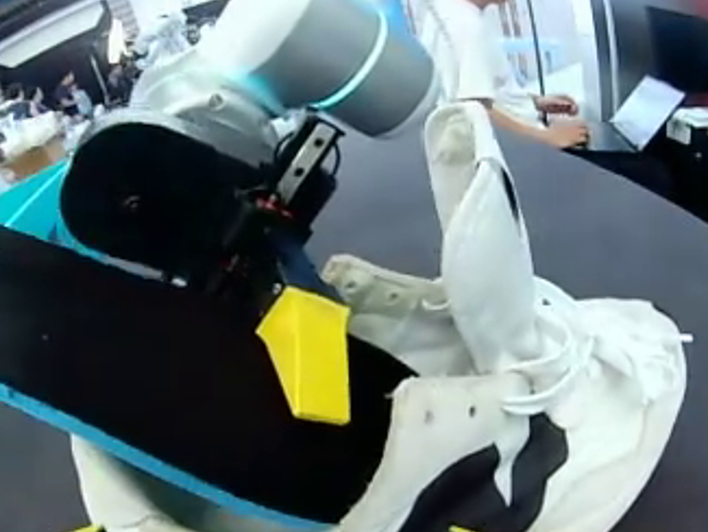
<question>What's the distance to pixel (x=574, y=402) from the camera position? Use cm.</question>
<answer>From the lens, pixel (x=574, y=402) is about 15.6 cm away.</answer>
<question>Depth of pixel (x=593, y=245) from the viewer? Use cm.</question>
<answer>Pixel (x=593, y=245) is at a depth of 38.0 cm.</answer>
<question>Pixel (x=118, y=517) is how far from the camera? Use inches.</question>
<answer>Measured from the camera, pixel (x=118, y=517) is 4.2 in away.</answer>
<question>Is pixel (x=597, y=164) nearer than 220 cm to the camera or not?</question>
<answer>yes</answer>
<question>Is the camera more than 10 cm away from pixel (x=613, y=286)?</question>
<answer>yes</answer>
